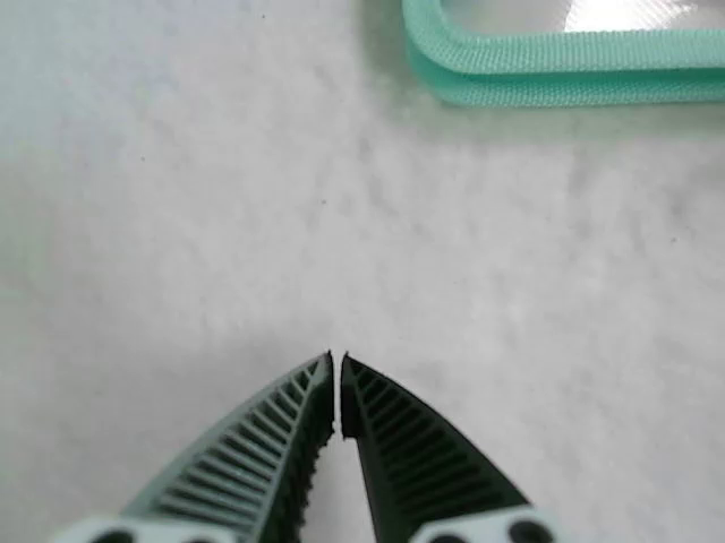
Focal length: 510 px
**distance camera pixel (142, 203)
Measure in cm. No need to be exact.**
22 centimetres

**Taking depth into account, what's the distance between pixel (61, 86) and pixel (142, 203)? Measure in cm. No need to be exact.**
7 centimetres

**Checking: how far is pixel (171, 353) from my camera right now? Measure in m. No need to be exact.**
0.21 metres

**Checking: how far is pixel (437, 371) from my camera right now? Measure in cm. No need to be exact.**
21 centimetres

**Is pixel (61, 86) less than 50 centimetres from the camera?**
yep

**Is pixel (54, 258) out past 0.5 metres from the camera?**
nope

